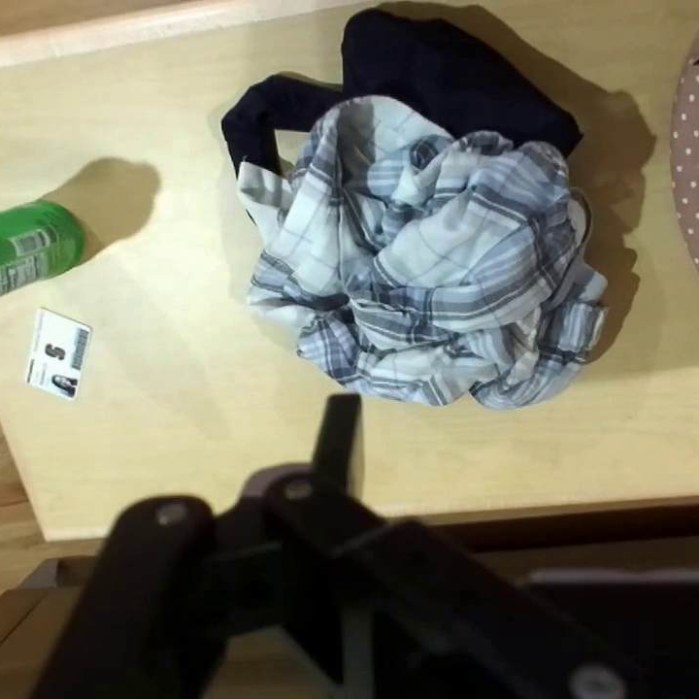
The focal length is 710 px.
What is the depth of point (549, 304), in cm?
56.3
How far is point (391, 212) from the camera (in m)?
0.53
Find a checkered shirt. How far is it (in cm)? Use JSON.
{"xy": [431, 262], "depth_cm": 49.8}
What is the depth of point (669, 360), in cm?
64.2
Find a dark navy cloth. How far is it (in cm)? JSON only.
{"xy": [441, 78], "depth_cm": 50.9}
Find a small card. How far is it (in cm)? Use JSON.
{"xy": [59, 353], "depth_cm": 69.8}
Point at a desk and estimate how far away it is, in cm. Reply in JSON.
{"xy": [188, 466], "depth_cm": 72.6}
